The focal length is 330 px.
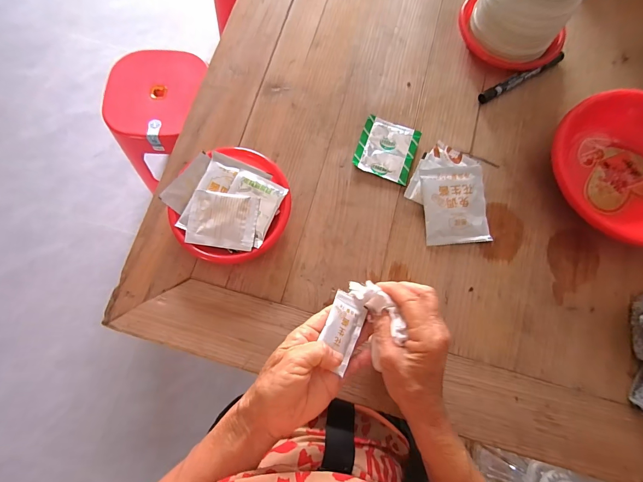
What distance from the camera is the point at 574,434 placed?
0.349 metres

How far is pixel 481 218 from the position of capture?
40.8 centimetres

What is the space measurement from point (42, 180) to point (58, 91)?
0.437 m

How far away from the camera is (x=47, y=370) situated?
1064mm

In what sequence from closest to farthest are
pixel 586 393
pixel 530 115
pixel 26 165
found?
pixel 586 393 → pixel 530 115 → pixel 26 165

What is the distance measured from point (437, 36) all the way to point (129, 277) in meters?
0.529

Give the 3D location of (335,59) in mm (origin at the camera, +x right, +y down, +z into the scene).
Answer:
(19, -257, 470)

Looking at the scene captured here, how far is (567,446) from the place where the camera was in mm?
346

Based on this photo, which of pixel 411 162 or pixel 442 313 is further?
pixel 411 162

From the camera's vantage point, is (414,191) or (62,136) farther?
(62,136)

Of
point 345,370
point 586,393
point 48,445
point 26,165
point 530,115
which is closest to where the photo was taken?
point 345,370

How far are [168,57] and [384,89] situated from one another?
706 millimetres

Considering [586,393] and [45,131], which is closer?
[586,393]

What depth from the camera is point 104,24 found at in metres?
1.505

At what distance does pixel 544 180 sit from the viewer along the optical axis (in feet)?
1.395

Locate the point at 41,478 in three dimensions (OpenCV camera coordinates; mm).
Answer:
(-857, 730, 978)

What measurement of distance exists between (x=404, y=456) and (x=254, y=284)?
26.0cm

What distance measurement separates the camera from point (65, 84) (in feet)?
4.723

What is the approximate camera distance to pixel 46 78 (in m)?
1.427

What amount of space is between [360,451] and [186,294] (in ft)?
0.846

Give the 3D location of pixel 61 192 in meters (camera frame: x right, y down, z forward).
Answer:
(-1.017, -0.189, 1.278)

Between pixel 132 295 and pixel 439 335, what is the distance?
0.344 meters

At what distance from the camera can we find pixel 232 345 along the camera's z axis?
0.372 metres
